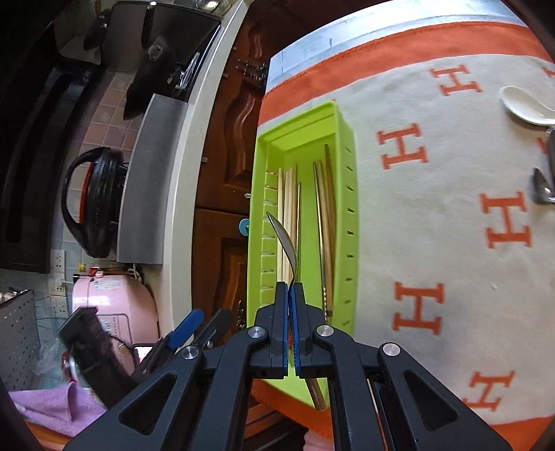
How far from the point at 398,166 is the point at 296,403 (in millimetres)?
311

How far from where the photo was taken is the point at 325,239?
21.7 cm

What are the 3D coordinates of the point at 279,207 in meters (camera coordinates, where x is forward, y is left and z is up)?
(0.262, 0.010, 0.038)

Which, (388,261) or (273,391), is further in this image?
(273,391)

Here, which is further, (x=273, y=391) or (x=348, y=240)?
(x=273, y=391)

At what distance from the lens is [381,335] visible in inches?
6.67

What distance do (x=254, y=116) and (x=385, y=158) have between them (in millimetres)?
399

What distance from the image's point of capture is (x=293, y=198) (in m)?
0.252

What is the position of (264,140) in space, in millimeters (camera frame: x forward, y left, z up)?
(251, 29, 125)

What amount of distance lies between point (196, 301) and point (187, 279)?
0.178 ft

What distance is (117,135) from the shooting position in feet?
1.973

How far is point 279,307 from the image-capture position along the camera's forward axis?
95 millimetres

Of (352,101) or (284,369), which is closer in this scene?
(284,369)

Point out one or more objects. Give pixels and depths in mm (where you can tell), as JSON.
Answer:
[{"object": "pink appliance", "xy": [114, 298], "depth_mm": 306}, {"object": "tray", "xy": [349, 194], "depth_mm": 180}, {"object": "metal spoon", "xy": [286, 239]}]

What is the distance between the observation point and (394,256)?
0.562ft

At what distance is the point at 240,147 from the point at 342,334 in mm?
451

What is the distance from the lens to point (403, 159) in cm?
16.7

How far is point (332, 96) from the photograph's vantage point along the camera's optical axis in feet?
0.741
